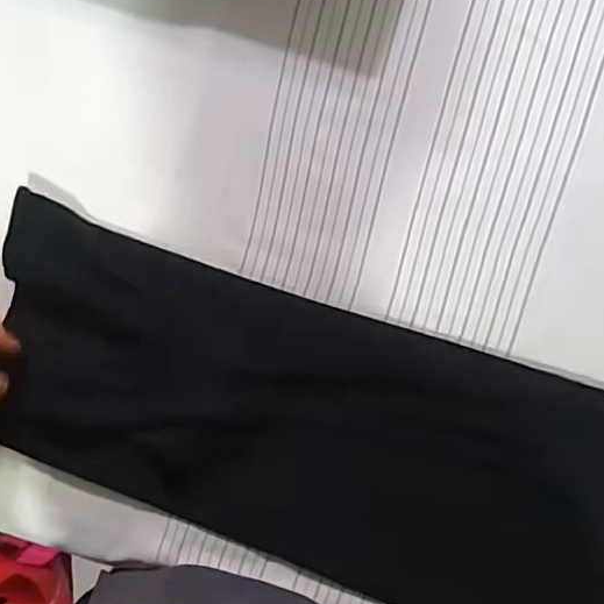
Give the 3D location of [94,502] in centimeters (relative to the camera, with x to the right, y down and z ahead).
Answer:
(-19.2, 18.6, 58.0)

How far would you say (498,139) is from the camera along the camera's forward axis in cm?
58.2

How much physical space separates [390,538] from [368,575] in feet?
0.172

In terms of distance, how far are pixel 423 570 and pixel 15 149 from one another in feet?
2.054

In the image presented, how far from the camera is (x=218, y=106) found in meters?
0.588

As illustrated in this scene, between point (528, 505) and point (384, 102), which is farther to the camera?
point (528, 505)

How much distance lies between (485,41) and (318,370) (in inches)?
16.03

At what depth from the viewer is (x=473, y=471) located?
30.99 inches

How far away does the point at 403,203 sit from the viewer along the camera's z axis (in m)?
0.587

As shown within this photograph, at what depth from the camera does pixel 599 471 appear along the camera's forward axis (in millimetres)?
708

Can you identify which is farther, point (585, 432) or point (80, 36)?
point (585, 432)

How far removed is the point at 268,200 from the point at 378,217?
0.301ft

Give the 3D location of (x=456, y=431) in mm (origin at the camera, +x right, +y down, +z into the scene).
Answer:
(172, 153, 804)

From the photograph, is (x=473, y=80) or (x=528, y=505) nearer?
(x=473, y=80)

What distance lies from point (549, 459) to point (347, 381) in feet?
0.780

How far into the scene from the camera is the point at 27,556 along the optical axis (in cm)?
103.9

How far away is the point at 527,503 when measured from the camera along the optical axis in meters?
0.747

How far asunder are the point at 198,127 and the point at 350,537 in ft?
1.683

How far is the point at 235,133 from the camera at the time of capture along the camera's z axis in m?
0.590

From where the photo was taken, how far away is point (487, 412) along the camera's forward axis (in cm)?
79.1

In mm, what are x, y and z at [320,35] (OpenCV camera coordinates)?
(8, -207, 588)
